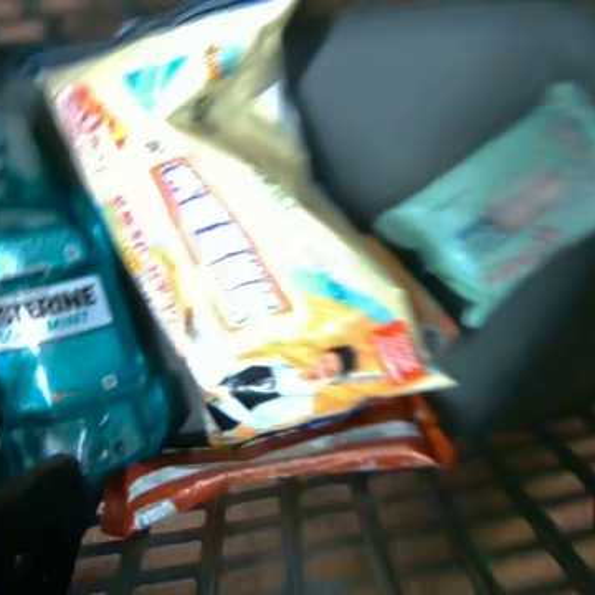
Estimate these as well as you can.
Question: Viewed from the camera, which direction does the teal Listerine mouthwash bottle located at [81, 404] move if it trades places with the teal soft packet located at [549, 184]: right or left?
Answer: right

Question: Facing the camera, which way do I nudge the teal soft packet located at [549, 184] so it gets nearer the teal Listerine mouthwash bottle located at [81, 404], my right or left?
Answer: right

